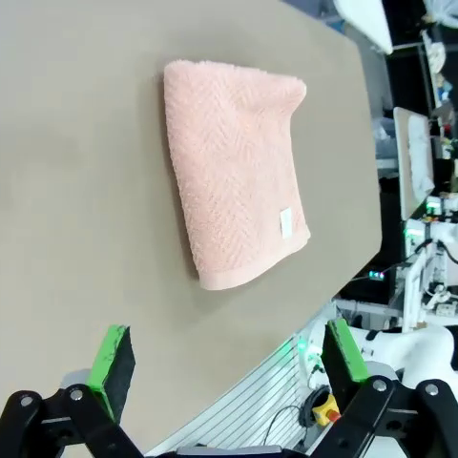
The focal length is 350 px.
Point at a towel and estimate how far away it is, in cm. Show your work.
Pixel: (235, 182)
Opposite edges: (233, 66), (240, 284)
Size in the image = sqrt((240 - 233)^2 + (284 - 66)^2) = 218 px
Actual size: about 24.3 cm
Distance from the camera = focal length * actual size / size in the image = 350 * 24.3 / 218 = 39.0 cm
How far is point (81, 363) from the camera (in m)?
0.29
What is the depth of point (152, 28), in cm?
33.2
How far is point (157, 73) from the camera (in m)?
0.34
